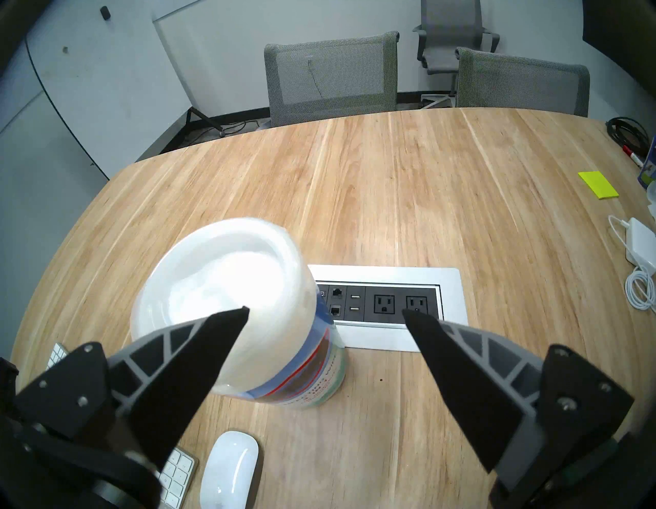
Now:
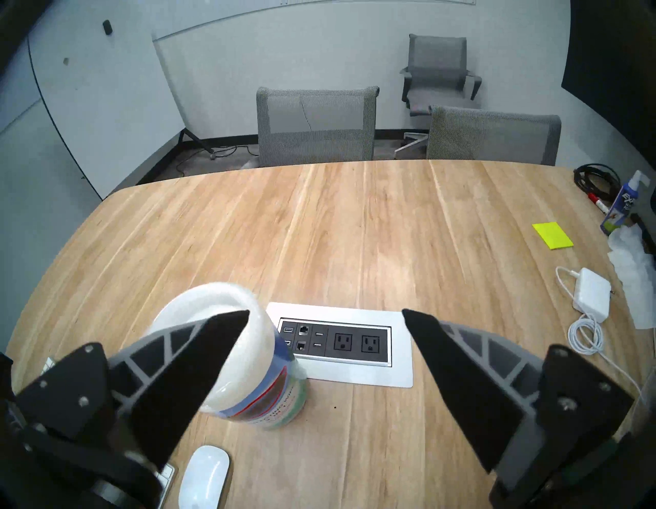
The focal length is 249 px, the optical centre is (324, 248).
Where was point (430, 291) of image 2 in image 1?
[479, 244]
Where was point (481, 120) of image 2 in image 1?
[509, 66]
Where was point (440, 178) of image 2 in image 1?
[475, 126]
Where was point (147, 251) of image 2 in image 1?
[158, 222]
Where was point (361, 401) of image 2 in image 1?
[411, 371]
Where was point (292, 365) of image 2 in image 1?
[333, 330]
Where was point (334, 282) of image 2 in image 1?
[367, 239]
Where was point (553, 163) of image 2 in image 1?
[585, 115]
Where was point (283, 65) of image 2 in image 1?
[288, 32]
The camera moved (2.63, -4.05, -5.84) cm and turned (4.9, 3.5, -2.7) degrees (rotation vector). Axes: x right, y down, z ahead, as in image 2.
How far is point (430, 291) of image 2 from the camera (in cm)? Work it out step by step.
Same point in image 1: (479, 244)
Lens distortion: too large to triangulate
Estimated depth ~ 43.4 cm
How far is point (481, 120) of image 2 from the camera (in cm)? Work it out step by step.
Same point in image 1: (509, 66)
Lens distortion: too large to triangulate
Estimated depth ~ 67.3 cm
